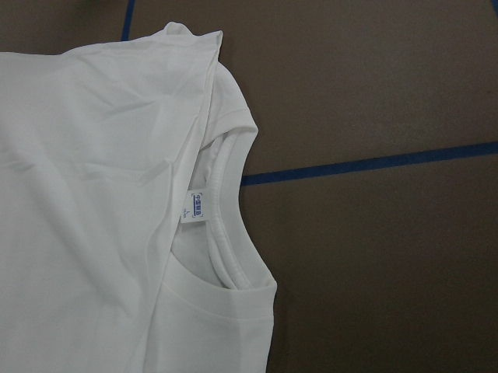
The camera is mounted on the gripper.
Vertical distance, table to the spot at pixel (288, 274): 0 cm
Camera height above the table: 27 cm
